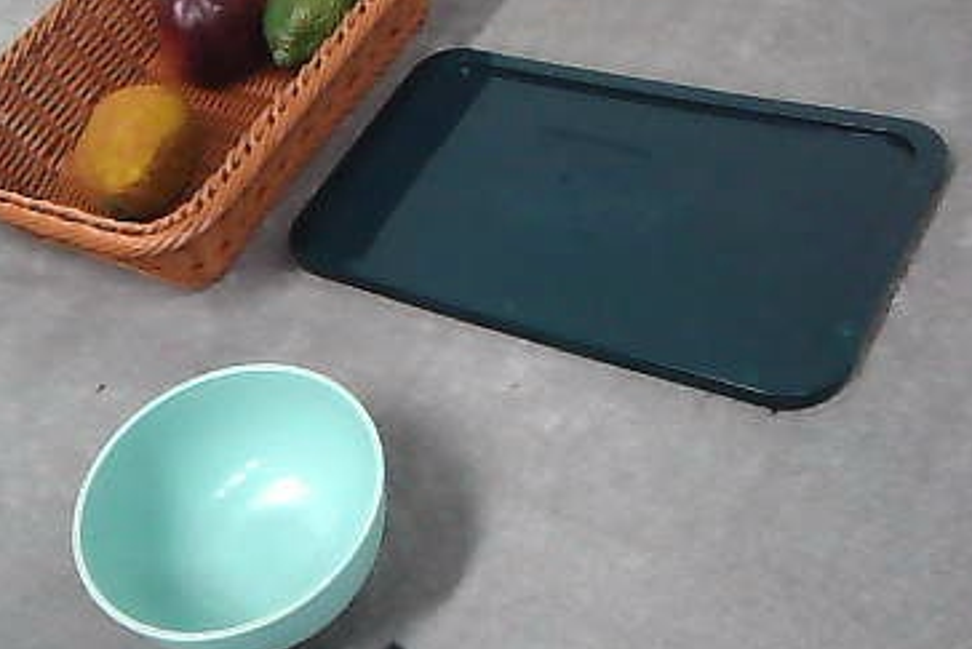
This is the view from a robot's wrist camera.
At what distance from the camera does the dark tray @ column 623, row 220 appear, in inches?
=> 21.4 inches
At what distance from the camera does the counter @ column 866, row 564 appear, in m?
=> 0.422 metres
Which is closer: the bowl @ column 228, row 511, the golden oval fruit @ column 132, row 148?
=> the bowl
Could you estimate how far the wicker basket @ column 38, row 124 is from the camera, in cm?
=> 65.8 centimetres
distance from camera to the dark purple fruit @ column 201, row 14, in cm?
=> 63.1 centimetres
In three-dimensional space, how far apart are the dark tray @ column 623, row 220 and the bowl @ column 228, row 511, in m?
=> 0.222 metres
